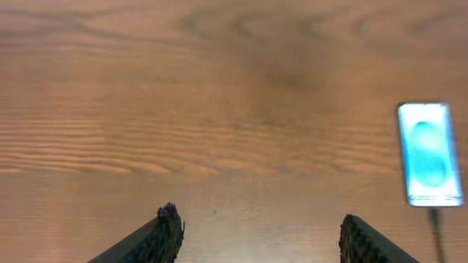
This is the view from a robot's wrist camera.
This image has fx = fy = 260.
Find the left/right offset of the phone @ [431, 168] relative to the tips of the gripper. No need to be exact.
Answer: In the left-right direction, the phone @ [431, 168] is displaced from the claw by 10 inches right.
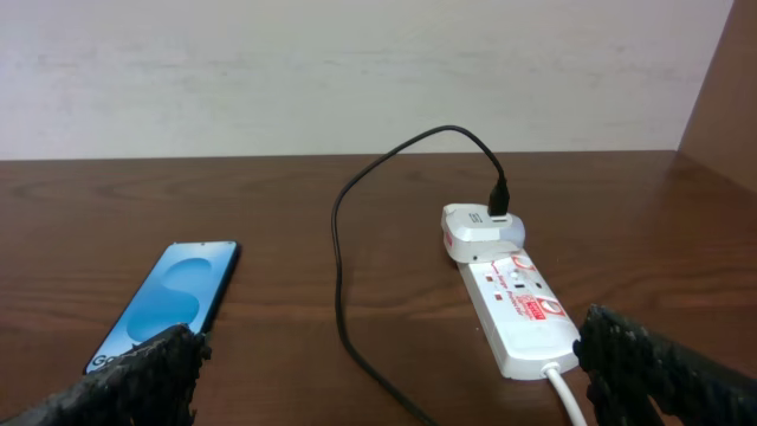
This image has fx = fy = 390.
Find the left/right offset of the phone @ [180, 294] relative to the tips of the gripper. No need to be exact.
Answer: In the left-right direction, the phone @ [180, 294] is displaced from the claw by 7 inches left.
